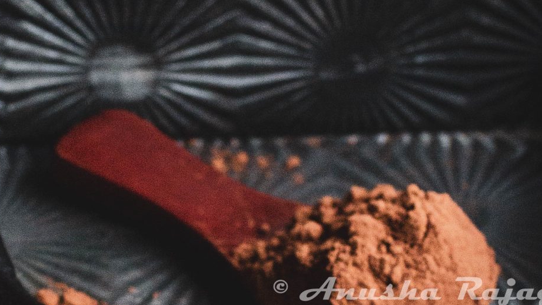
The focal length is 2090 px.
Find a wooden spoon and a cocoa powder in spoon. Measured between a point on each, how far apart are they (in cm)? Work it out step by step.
Wooden spoon: pixel (245, 216), depth ≈ 43.9 cm
Cocoa powder in spoon: pixel (373, 272), depth ≈ 41.1 cm
Gap across the image ≈ 2.7 cm
Depth gap = 43.9 - 41.1 = 2.8 cm
Straight-line distance = sqrt(gap across the image^2 + depth gap^2) = sqrt(2.7^2 + 2.8^2) = 3.9 cm
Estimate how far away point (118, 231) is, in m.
0.451
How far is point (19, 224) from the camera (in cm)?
45.2
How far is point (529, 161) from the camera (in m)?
0.468
